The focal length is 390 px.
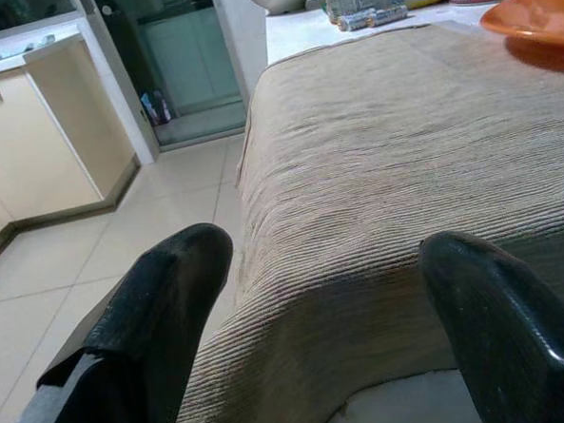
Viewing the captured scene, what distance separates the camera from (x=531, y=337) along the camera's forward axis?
0.06 m

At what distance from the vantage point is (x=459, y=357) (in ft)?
0.28

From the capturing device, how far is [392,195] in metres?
0.15

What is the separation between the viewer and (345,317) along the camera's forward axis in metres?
0.13

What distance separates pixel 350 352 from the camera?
145 millimetres

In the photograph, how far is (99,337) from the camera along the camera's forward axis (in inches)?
2.33

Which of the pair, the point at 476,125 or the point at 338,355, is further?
the point at 476,125

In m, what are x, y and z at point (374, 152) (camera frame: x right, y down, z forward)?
(0.044, -0.028, 0.185)

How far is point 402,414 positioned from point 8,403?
48.86 inches

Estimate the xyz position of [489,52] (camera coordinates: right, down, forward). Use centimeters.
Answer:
(14.8, -11.3, 26.9)

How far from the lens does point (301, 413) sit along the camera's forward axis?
0.500 ft

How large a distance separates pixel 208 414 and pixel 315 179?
0.10 m

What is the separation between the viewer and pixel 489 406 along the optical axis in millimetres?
74

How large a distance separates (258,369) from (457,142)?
5.11 inches

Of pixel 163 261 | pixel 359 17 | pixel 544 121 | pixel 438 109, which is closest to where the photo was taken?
pixel 163 261

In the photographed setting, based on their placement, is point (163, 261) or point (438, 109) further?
point (438, 109)

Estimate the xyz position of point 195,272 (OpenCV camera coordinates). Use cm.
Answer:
(-1.9, 1.4, 8.7)

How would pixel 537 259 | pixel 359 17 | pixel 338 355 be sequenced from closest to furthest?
pixel 537 259 → pixel 338 355 → pixel 359 17

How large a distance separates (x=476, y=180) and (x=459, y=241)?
7.1 cm

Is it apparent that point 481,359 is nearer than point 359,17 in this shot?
Yes

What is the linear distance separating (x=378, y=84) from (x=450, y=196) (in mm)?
153

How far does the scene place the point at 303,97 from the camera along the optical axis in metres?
0.28

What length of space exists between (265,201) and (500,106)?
5.08 inches
